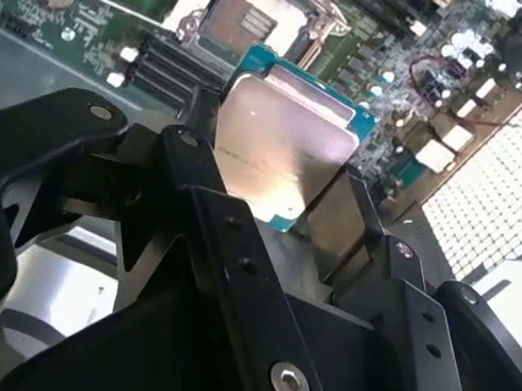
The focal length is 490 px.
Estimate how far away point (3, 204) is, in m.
0.08
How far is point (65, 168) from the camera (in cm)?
9.4
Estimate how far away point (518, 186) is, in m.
0.28
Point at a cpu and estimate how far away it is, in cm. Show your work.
Location: (276, 153)
Edges: (221, 106), (332, 176)
Span in pixels = sqrt((332 - 221)**2 + (176 - 106)**2) = 131 px
Physical span ~ 4.0 cm
Distance from the camera = focal length * physical span / span in pixels = 490 * 4.0 / 131 = 15.0 cm
